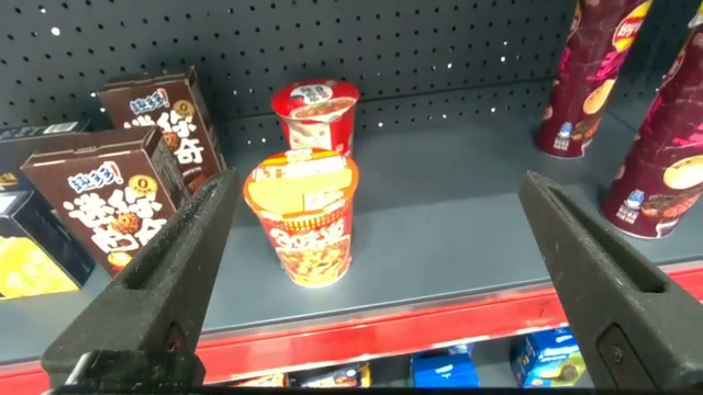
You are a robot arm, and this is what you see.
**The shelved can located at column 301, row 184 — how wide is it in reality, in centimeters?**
8.0 cm

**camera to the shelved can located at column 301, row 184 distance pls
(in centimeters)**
28.6 cm

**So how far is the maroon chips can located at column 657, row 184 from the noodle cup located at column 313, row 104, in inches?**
13.4 in

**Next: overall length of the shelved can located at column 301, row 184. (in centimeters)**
11.7 cm

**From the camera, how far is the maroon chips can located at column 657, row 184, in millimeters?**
327 mm

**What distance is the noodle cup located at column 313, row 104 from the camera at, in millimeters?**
393 mm

